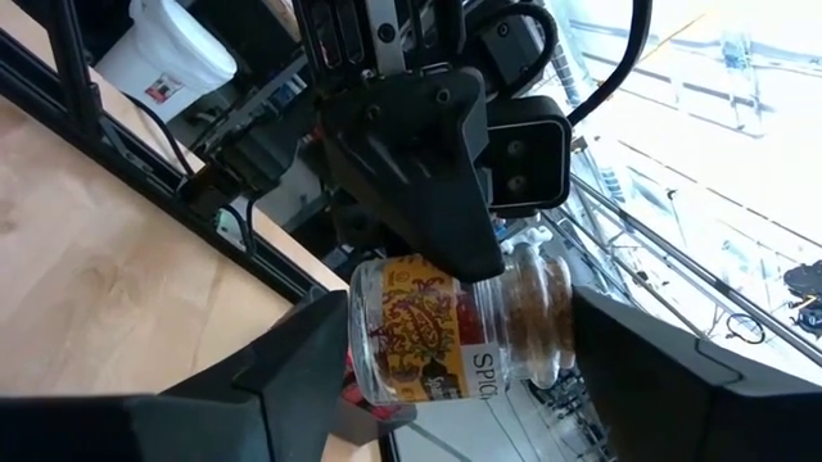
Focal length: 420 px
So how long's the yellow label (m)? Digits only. 0.037
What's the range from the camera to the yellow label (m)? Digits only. 0.101
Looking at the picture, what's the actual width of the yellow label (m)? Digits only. 0.019
